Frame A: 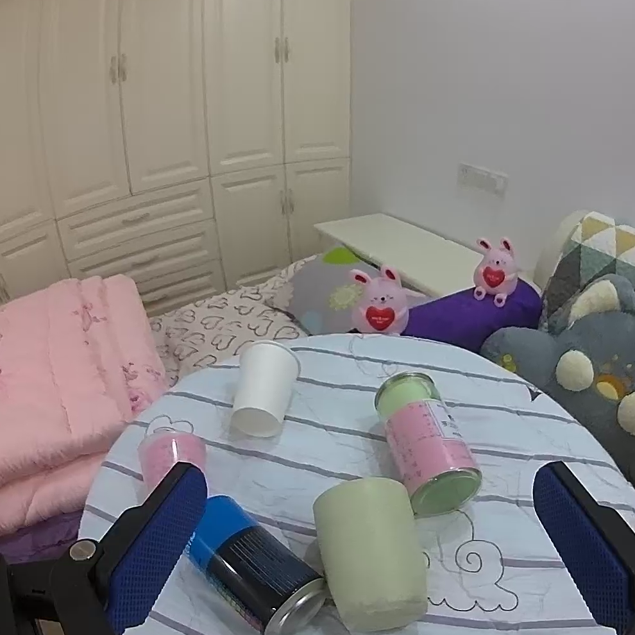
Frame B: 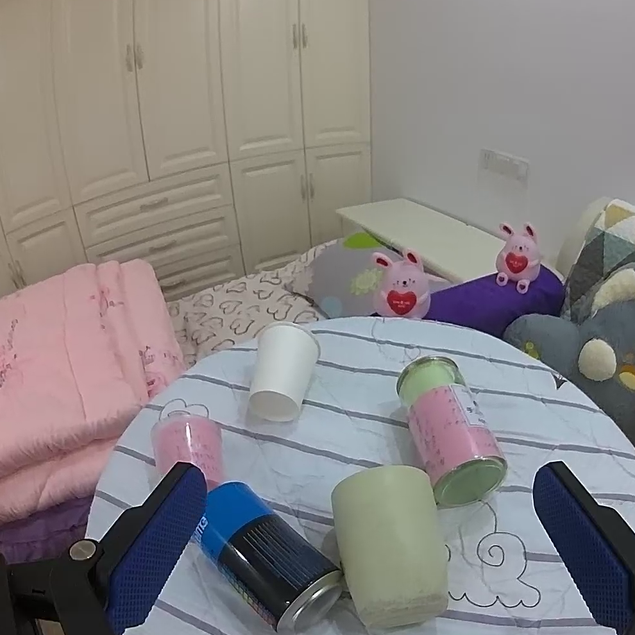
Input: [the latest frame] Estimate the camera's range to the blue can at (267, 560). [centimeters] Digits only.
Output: 22.5
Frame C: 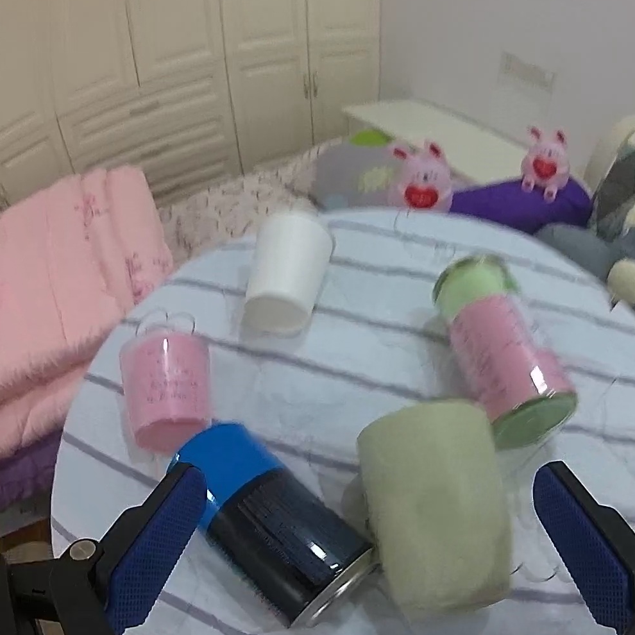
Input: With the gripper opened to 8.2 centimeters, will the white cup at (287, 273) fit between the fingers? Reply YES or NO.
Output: YES
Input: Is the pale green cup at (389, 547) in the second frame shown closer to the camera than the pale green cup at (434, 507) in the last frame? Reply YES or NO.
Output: NO
